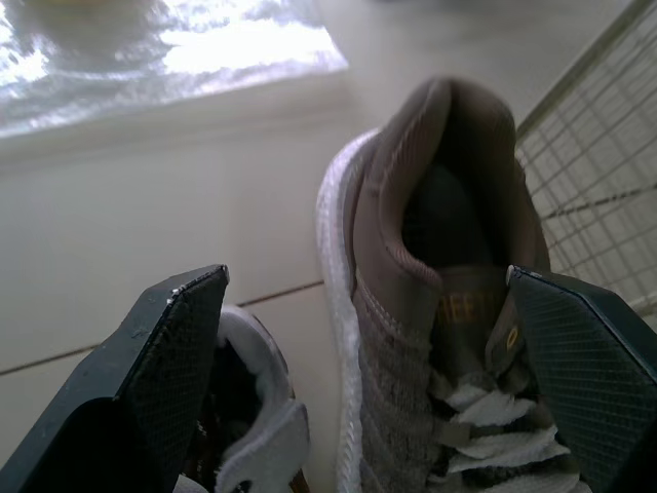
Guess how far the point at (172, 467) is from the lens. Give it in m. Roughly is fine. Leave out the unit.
0.07
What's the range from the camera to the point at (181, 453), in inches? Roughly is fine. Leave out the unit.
3
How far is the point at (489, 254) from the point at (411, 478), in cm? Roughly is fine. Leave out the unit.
8
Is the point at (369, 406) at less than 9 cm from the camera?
No
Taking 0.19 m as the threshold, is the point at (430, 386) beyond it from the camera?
No
